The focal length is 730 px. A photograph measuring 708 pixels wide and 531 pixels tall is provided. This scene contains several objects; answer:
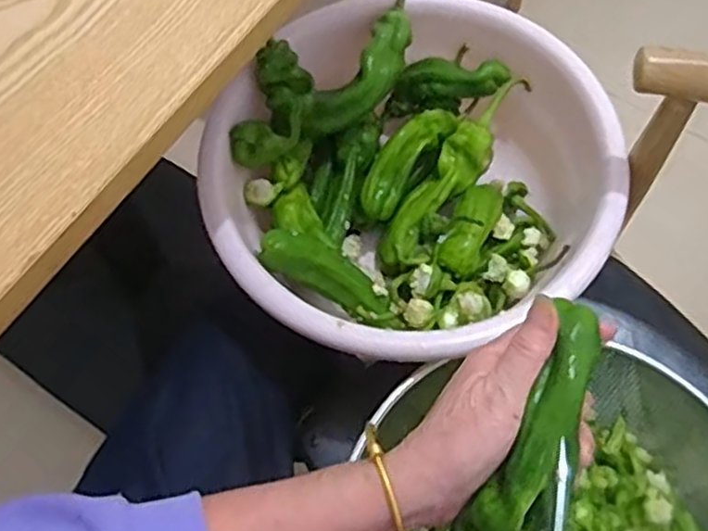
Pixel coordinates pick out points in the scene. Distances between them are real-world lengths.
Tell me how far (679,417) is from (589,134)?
0.248 metres

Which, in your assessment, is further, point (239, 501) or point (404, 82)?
point (404, 82)

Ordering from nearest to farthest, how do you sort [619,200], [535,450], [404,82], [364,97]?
[535,450] → [619,200] → [364,97] → [404,82]

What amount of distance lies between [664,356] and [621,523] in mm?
160

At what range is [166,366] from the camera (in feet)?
2.051

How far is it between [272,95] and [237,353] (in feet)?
0.718

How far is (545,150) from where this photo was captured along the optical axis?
0.703 m

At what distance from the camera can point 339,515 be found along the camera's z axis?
14.53 inches

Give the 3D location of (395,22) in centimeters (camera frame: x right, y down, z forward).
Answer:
(3.6, -21.2, 62.1)

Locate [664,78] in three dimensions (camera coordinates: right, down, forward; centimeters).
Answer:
(20.4, -12.3, 47.0)

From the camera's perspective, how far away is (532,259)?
2.099 ft

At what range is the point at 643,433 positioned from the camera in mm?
628

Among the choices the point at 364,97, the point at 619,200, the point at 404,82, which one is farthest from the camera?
the point at 404,82

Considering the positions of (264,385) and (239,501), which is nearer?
(239,501)

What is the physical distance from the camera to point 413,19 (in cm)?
65.4

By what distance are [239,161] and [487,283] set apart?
23.5cm

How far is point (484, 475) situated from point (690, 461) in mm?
321

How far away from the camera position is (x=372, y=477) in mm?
371

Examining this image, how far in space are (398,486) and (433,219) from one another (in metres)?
0.315

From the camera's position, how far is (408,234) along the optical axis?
64.9 cm

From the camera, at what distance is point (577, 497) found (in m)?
0.542

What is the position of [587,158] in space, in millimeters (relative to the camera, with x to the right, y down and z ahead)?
(190, -87, 587)

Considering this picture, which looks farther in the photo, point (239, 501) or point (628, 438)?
point (628, 438)
